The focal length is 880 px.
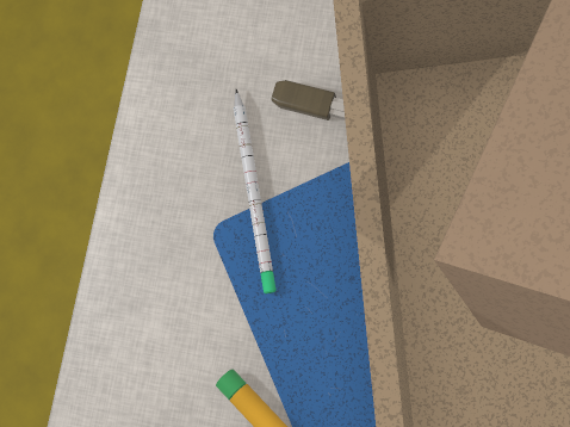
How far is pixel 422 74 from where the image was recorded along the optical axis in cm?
58.9

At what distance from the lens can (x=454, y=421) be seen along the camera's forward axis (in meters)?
0.549

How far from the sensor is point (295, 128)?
1.970ft

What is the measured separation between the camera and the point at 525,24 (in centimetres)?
52.6

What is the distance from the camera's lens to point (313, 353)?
57.1 cm

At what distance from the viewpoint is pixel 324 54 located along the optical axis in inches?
23.84

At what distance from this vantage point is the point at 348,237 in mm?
580

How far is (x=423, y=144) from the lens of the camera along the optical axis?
581 mm

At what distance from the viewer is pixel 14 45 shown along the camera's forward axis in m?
1.527
